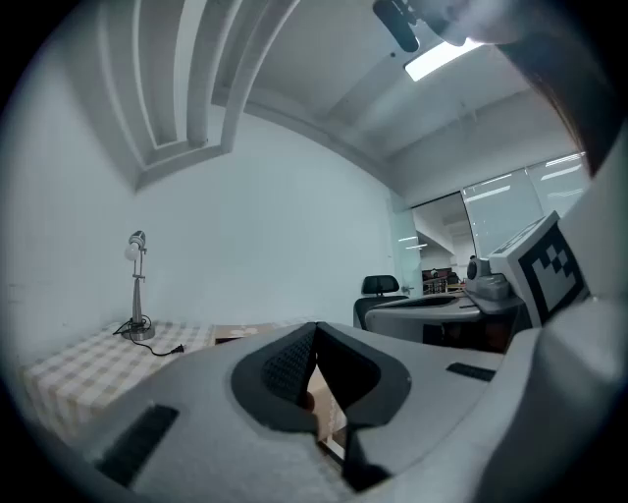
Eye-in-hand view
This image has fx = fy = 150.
farther from camera (the spot at (375, 130) vs the spot at (268, 272)) - The spot at (375, 130).
farthest of the spot at (323, 329) and the spot at (356, 260) - The spot at (356, 260).
the spot at (424, 236) to the spot at (303, 367) depth separation - 343 cm.
the spot at (381, 248) z-depth - 165 cm.
